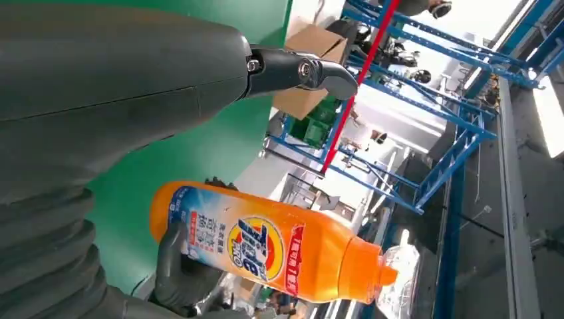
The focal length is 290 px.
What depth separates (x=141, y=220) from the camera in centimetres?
48.9
